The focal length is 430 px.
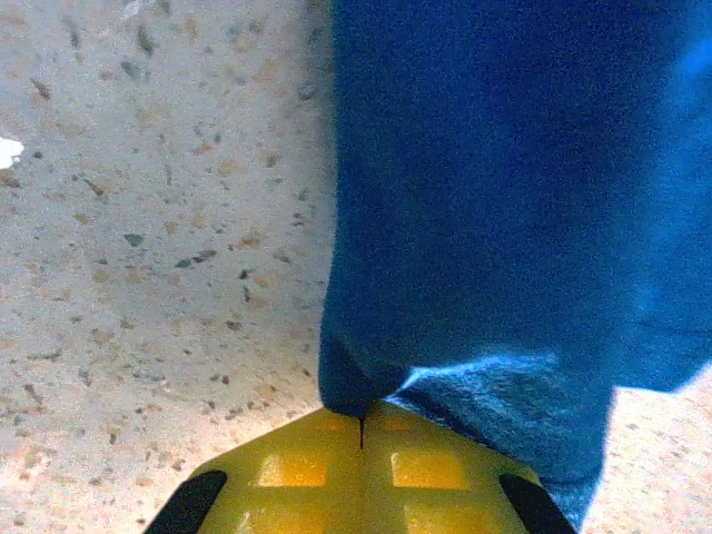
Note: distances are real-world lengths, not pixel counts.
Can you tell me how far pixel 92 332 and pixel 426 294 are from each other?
62mm

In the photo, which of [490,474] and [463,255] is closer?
[490,474]

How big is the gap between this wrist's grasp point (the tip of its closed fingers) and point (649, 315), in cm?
7.8

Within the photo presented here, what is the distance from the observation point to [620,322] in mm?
103

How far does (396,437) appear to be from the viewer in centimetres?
7.4

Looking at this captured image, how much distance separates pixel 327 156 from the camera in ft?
0.234

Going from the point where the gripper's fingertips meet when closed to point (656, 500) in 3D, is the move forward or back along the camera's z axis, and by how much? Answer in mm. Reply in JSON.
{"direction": "forward", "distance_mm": 86}

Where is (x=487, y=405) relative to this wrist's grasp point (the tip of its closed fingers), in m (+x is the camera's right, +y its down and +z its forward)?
(0.029, -0.002, 0.007)

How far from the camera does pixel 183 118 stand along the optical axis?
63 mm

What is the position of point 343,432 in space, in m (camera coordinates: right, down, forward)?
(-0.002, 0.029, 0.075)

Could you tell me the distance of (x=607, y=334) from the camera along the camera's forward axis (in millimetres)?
102

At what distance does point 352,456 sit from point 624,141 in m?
0.075

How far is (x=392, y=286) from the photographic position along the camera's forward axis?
8.3 centimetres

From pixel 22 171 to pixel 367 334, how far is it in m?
0.063

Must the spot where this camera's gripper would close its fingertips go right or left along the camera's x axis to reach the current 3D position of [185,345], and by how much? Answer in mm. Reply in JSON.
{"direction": "left", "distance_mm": 34}

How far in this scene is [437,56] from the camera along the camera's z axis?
0.066m

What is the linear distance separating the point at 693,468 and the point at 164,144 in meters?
0.221

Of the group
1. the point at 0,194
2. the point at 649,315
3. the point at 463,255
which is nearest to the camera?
the point at 0,194

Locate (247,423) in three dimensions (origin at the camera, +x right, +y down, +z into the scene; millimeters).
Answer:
(-24, 35, 97)

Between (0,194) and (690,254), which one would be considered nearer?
(0,194)

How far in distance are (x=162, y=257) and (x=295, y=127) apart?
0.031m

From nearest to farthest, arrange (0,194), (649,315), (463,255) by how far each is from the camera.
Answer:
(0,194) → (463,255) → (649,315)

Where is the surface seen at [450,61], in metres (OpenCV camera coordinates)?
(0.015, -0.032, 0.067)

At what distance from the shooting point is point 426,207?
7.7cm

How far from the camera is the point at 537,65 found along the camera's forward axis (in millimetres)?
71

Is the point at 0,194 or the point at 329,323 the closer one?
the point at 0,194
